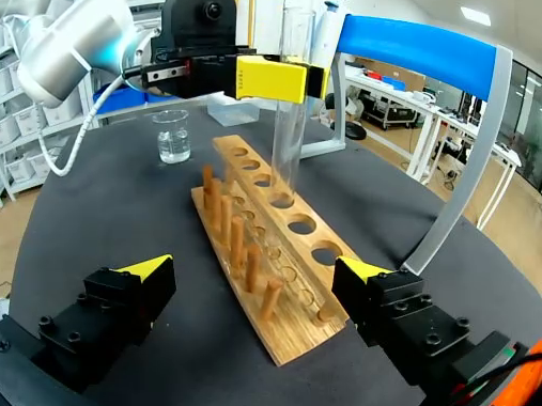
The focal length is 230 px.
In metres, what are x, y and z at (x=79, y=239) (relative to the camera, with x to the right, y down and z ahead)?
(-0.247, 0.057, 0.214)

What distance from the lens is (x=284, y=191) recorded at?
16.8 centimetres

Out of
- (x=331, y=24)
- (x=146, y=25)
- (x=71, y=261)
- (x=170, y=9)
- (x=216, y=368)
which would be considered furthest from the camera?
(x=146, y=25)

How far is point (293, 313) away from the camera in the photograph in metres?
0.178

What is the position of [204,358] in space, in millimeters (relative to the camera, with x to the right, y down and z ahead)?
(-51, 131, 149)

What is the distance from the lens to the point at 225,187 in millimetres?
294

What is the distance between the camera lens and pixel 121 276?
0.222 ft

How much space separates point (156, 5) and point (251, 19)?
2.737ft

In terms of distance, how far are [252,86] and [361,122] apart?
3.329 m

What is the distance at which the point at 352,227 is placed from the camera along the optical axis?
0.929 ft

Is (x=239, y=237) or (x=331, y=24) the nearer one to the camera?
(x=239, y=237)

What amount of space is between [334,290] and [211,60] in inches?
6.69

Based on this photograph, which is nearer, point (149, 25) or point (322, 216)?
point (322, 216)

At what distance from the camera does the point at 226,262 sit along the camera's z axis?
0.703 ft

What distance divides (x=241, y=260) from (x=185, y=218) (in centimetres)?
11.2

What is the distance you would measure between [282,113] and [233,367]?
19.4cm

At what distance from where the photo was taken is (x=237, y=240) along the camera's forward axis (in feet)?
0.600

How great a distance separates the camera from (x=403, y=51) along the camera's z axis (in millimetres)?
189

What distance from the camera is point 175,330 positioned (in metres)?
0.164

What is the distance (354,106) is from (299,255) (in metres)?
2.874

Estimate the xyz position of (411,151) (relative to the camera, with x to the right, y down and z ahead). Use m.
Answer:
(1.791, -0.604, 2.411)

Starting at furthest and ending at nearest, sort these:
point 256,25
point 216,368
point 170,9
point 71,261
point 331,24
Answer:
point 256,25, point 331,24, point 71,261, point 216,368, point 170,9

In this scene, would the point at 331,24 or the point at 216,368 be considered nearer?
the point at 216,368
